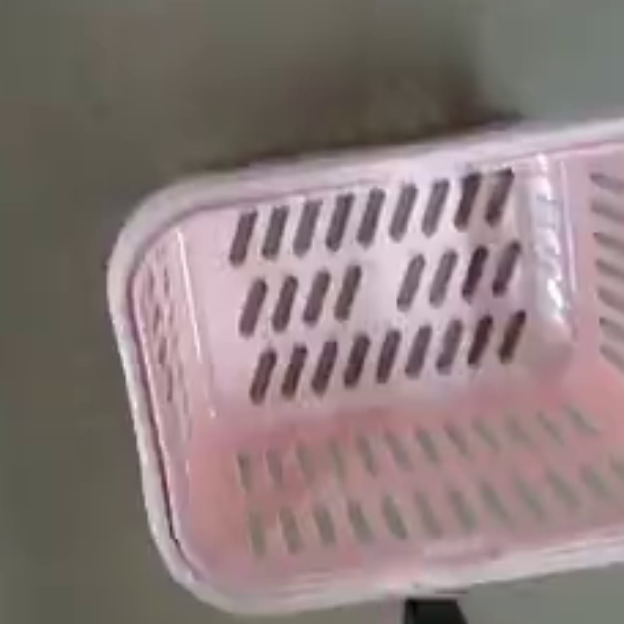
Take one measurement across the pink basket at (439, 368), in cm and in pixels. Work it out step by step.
Real size ≈ 20.1 cm
Edges: (416, 146), (482, 582)
Apparent size = √((482 − 416)² + (582 − 146)²) = 441 px
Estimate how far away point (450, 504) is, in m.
0.521
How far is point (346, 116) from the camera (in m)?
0.584
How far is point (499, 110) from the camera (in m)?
0.582
